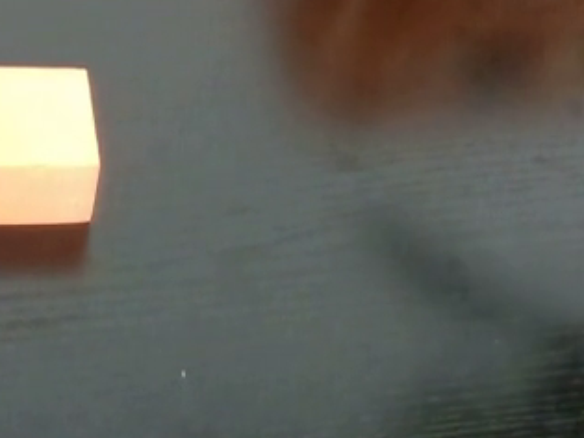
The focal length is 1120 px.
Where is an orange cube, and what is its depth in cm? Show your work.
Location: (38, 158)
Endpoints: (36, 67), (36, 225)
Span in pixels = 225 - 67 = 158 px
Physical span ~ 5.2 cm
Distance = focal length * physical span / span in pixels = 1120 * 5.2 / 158 = 36.9 cm
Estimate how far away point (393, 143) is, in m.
0.437
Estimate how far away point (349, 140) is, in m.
0.433
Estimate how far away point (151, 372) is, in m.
0.371
